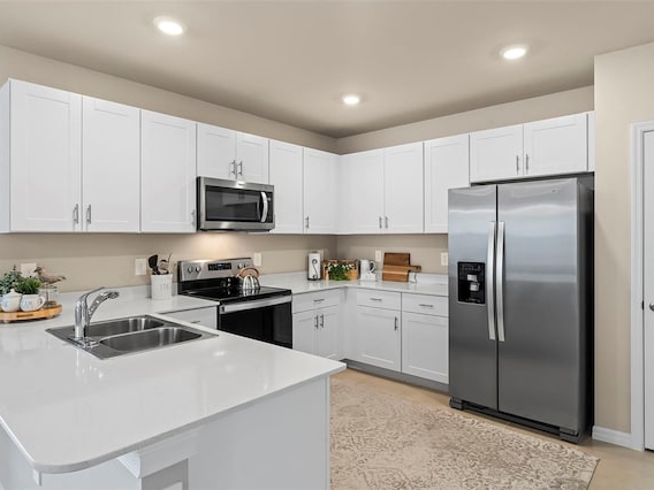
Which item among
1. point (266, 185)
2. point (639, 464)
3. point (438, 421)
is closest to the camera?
point (639, 464)

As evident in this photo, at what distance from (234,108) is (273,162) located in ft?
2.06

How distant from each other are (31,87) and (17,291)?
1.19 meters

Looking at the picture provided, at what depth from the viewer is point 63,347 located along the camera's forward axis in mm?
1812

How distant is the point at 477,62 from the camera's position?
2.90 meters

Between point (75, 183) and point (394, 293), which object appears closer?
point (75, 183)

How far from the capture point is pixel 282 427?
1.48 metres

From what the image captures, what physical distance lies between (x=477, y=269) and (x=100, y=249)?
277 cm

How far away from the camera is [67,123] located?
261cm

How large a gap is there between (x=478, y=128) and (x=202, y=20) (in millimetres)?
2659

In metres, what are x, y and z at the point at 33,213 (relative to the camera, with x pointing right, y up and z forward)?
(-1.72, 0.19, 2.49)

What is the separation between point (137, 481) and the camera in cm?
113

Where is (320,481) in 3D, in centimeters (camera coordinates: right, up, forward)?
(-2, -89, 159)

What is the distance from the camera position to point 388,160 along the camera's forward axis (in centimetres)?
423

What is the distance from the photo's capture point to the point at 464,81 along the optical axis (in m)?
3.24

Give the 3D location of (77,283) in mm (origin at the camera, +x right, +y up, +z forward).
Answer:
(-1739, -269, 2953)

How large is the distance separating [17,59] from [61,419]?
2.62 m

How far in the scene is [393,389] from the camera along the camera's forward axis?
3.70m

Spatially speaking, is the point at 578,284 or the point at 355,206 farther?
the point at 355,206

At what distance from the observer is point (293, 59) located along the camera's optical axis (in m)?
2.85

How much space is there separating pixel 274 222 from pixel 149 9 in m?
1.99

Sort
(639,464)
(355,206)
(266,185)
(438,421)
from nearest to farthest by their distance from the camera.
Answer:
(639,464)
(438,421)
(266,185)
(355,206)

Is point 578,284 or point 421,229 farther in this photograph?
point 421,229
